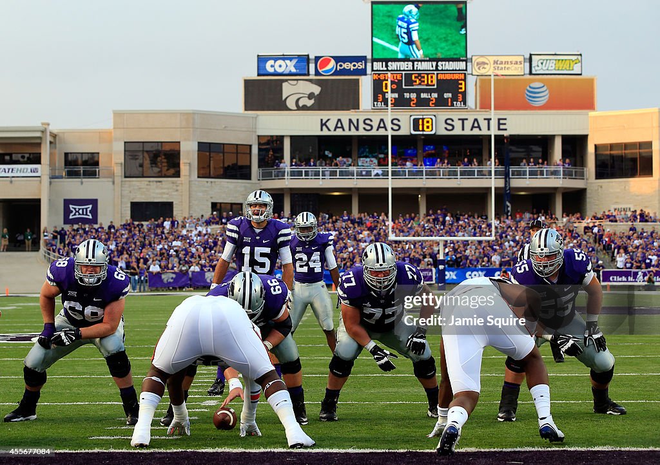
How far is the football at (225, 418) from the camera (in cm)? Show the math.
Opposite edges: (212, 418), (237, 418)
Physical span: about 19.7 cm
Span in pixels = 237 - 212 = 25 px
Focal length: about 1630 px
Distance from the camera = focal length * physical span / span in pixels = 1630 * 19.7 / 25 = 1284.4 cm
